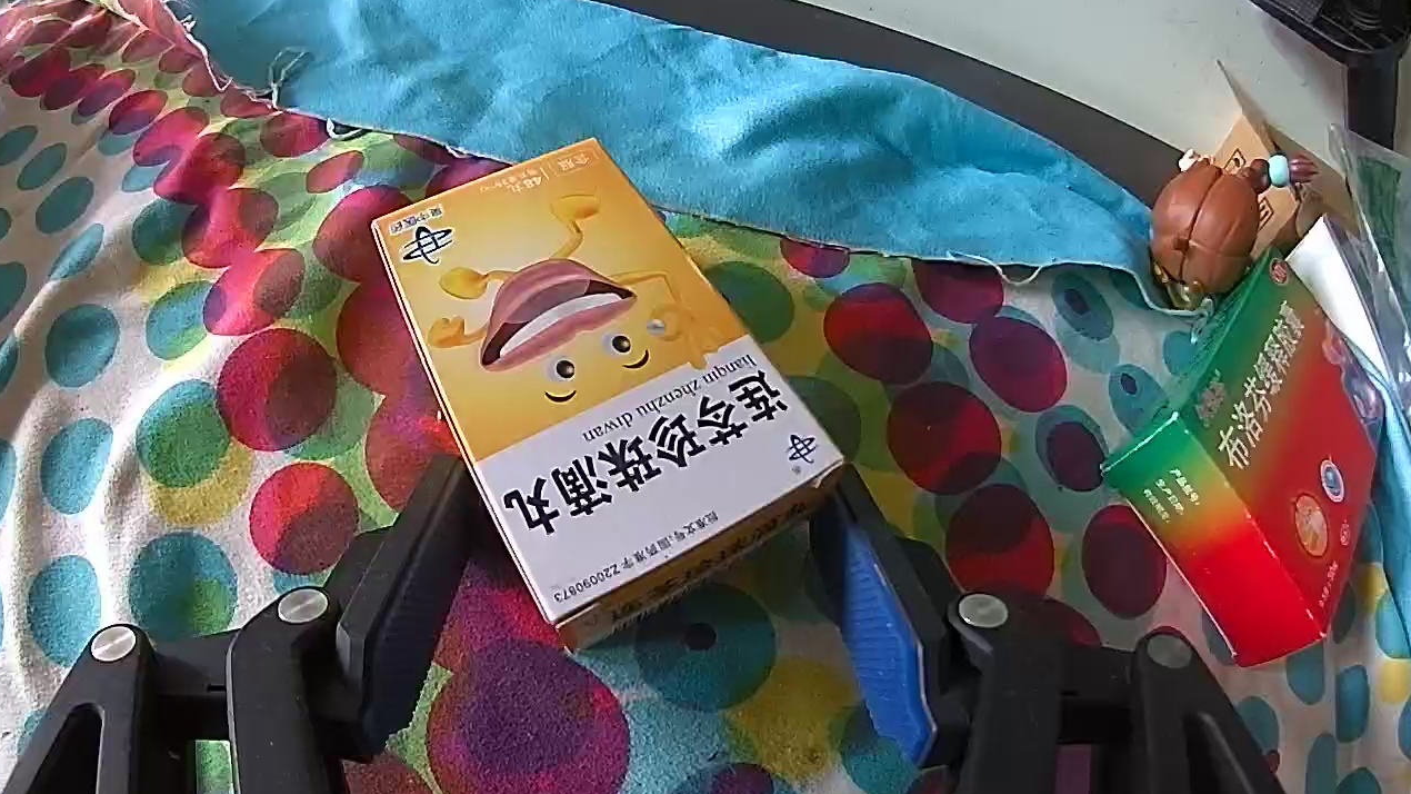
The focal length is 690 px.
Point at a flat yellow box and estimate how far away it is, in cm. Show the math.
Pixel: (603, 391)
Opposite edges: (459, 446), (721, 298)
Size in the image = sqrt((721 - 459)^2 + (446 - 298)^2) = 301 px
True size: about 4.9 cm
Distance from the camera = focal length * true size / size in the image = 690 * 4.9 / 301 = 11.2 cm
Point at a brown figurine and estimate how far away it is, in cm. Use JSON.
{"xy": [1197, 225], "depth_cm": 15.7}
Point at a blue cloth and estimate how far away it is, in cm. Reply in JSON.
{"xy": [647, 80], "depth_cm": 20.9}
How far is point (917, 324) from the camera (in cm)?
16.0
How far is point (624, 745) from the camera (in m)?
0.097
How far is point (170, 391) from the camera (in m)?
0.127
